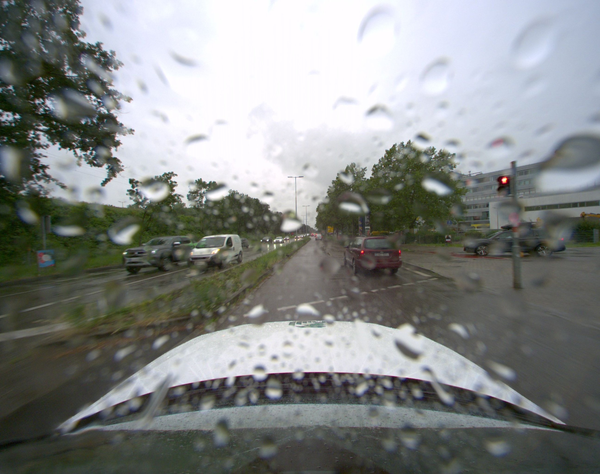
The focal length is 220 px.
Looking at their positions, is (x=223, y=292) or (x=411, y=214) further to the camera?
(x=411, y=214)

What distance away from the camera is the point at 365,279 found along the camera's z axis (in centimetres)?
755

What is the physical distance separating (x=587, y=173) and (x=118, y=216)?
127 meters

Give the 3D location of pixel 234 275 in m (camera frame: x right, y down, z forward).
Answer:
(-2.36, 1.33, 7.63)

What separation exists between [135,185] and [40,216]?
9.24 m

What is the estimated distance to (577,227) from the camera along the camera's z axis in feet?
67.6

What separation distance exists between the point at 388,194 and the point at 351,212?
758 cm

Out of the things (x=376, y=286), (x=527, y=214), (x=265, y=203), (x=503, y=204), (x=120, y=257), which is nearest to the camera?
(x=376, y=286)

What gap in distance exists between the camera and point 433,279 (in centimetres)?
762

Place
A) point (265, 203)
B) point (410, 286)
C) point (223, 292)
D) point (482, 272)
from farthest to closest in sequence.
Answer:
point (265, 203)
point (482, 272)
point (410, 286)
point (223, 292)

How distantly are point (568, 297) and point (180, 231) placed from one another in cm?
4483

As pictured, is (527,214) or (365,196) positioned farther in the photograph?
(527,214)

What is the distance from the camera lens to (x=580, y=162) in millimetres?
74942

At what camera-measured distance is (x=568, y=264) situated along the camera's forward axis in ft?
32.0

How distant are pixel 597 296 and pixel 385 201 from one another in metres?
32.2

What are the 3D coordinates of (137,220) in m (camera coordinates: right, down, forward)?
(-24.30, -2.15, 32.64)

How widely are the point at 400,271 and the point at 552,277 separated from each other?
4.53m

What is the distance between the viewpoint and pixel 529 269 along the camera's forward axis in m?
8.80

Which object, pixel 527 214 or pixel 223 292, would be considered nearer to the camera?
pixel 223 292

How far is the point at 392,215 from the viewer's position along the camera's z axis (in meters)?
31.4

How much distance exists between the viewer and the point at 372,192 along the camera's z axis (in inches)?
1414

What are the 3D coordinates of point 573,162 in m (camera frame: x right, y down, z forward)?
(91.34, -24.42, 76.16)

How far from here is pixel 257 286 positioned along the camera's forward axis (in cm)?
660
